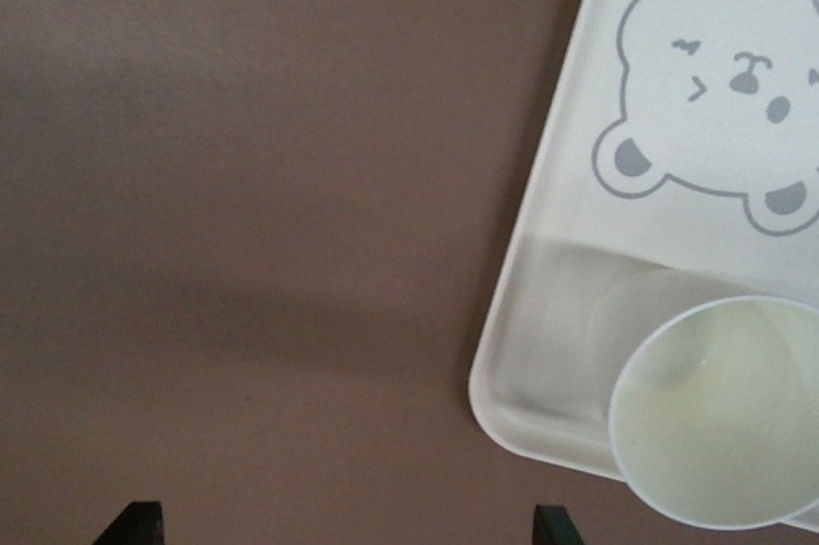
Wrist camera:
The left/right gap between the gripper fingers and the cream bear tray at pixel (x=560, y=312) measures 84 mm to the right.
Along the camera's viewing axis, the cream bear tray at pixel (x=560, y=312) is 266 mm out.
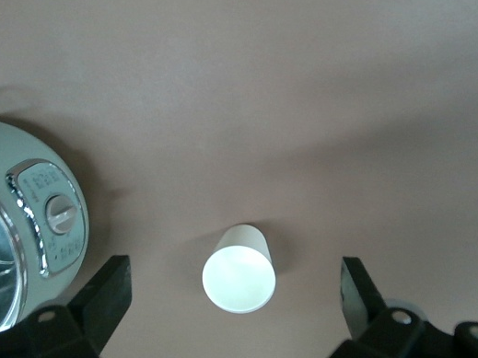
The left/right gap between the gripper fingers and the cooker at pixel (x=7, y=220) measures 214 mm to the left.
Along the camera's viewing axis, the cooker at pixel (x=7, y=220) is 317 mm out.
